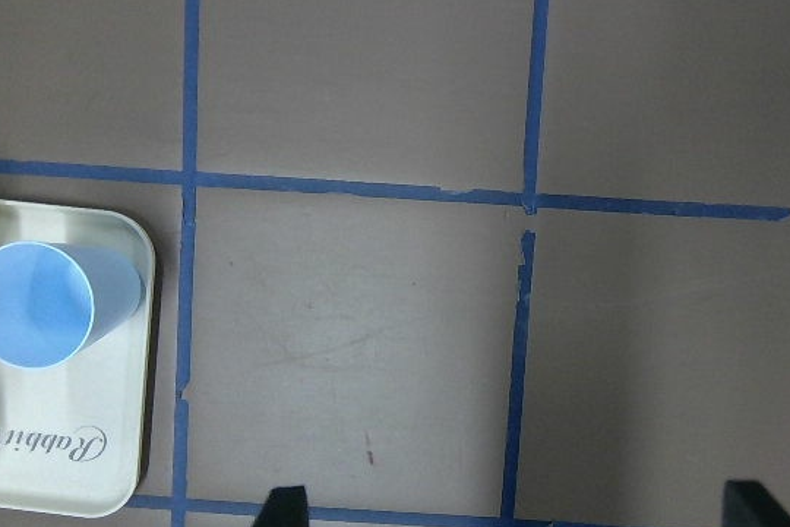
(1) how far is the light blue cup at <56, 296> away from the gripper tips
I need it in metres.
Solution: Approximately 0.423 metres.
